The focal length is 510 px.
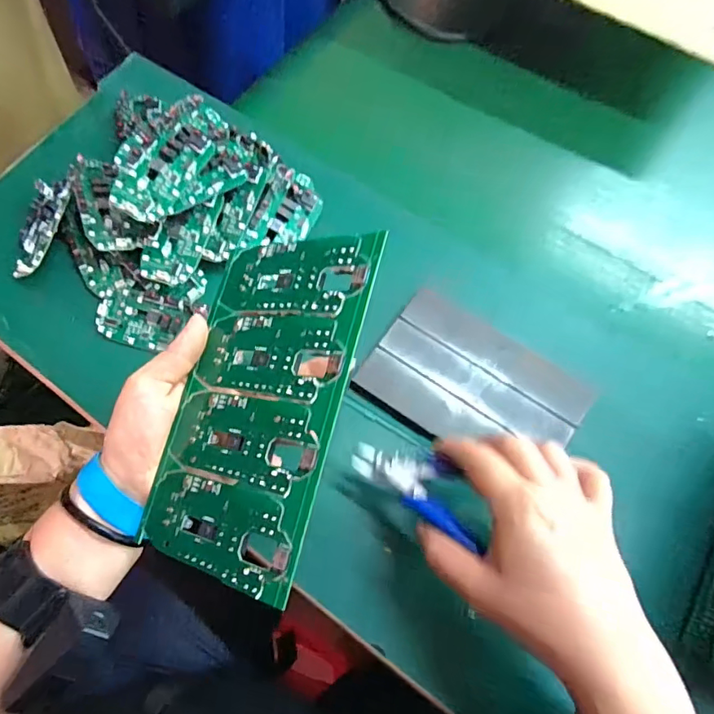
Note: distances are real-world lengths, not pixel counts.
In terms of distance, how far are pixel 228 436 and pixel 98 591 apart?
0.13 m

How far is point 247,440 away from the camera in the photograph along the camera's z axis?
25.9 cm

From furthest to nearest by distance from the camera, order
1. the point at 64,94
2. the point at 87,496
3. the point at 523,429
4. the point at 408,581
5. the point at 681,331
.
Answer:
the point at 64,94 → the point at 681,331 → the point at 523,429 → the point at 408,581 → the point at 87,496

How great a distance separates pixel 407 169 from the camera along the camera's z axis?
66.8 centimetres

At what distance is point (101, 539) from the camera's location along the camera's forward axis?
27.0 cm

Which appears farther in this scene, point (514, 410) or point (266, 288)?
point (514, 410)

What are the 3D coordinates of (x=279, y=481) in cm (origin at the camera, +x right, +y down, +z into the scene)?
(-3.9, 6.2, 24.1)

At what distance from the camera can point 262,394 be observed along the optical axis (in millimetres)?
267

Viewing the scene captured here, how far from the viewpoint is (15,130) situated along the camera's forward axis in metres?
0.57

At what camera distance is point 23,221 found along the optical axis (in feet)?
1.31

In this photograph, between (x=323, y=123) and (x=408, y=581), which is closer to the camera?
(x=408, y=581)

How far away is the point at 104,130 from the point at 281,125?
24.4cm

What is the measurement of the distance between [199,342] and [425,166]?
457 mm

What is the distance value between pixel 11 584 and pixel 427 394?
0.30 meters

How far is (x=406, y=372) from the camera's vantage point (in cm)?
39.4

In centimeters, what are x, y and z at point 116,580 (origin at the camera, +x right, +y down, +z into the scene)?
(-15.1, 14.0, 28.2)

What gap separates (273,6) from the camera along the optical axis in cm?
75.3

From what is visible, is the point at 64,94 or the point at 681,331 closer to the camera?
the point at 681,331

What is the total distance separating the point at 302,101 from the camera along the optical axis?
641 millimetres

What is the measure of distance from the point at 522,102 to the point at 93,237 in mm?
464

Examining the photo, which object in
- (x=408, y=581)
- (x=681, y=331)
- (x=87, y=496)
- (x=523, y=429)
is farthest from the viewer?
(x=681, y=331)

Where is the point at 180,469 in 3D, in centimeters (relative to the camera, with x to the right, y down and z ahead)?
(-10.2, 6.5, 27.0)

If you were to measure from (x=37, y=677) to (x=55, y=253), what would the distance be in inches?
12.46
